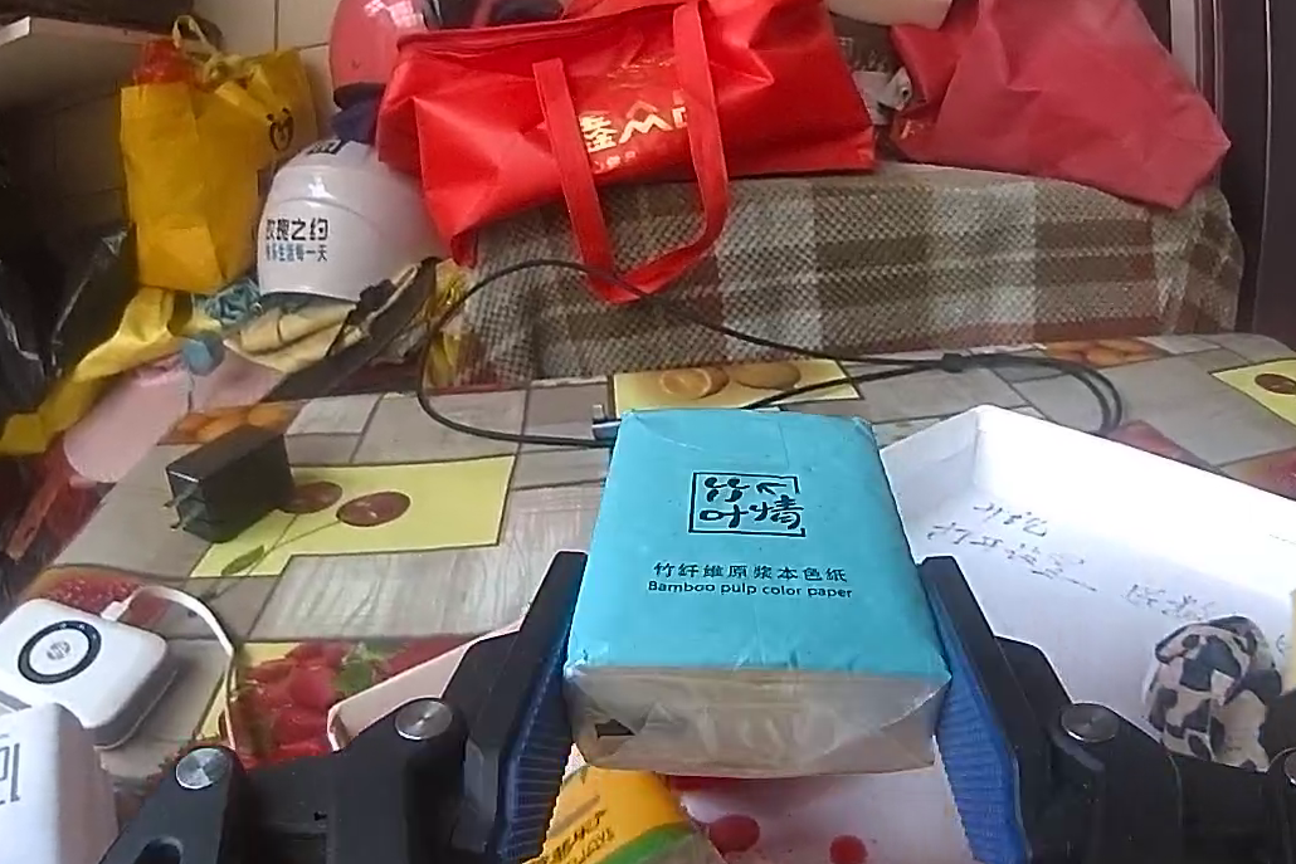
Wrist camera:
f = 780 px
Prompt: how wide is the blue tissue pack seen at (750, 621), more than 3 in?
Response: Nope.

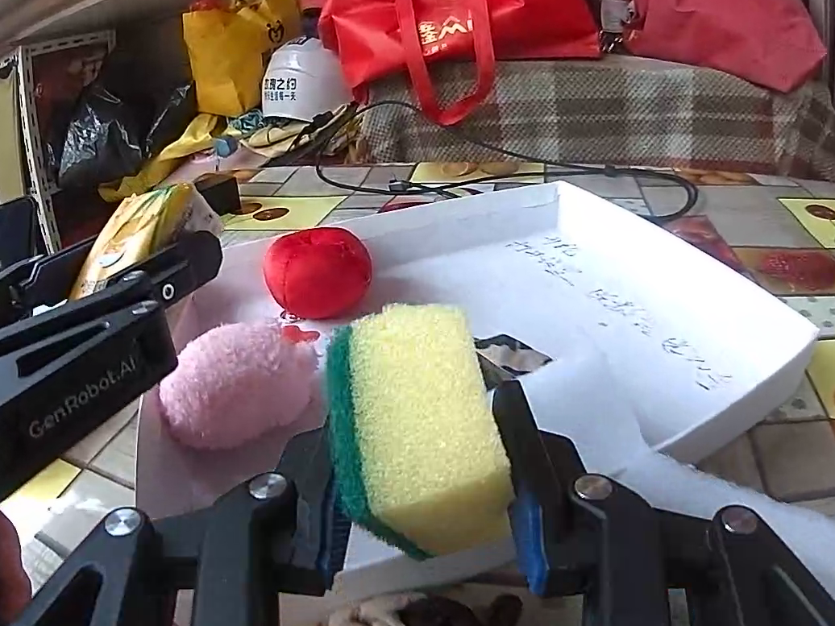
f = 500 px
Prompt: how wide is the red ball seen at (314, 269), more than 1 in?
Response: Yep.

